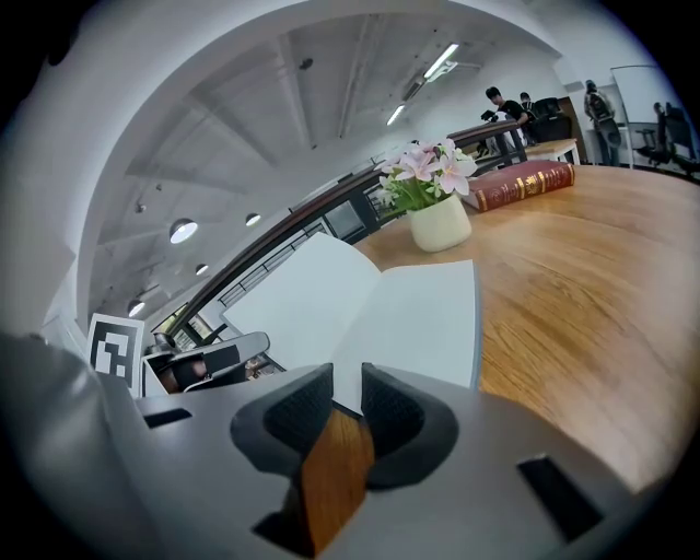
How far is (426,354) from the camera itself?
12.6 centimetres

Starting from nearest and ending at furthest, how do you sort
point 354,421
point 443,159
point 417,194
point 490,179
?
point 354,421 < point 443,159 < point 417,194 < point 490,179

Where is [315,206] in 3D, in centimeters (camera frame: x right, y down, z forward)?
(-13.6, -30.9, 63.3)

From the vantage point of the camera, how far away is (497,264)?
0.163 meters

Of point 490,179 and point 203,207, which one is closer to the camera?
point 490,179

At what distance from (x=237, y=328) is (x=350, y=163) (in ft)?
19.626

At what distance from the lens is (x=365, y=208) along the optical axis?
0.678 meters

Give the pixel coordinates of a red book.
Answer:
[521,184]

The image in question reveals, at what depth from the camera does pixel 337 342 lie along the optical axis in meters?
0.201

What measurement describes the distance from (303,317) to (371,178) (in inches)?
25.49

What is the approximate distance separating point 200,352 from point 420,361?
0.188 metres

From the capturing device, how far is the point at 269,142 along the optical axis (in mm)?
3086

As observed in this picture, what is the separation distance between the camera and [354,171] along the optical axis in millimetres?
4868

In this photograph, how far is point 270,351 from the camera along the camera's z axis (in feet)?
0.549

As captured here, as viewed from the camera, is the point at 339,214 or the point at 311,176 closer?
the point at 311,176

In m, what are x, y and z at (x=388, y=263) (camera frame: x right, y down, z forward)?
(0.081, -0.038, 0.327)

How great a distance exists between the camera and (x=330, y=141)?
4.117m

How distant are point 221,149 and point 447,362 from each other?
4460mm

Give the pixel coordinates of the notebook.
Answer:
[421, 313]
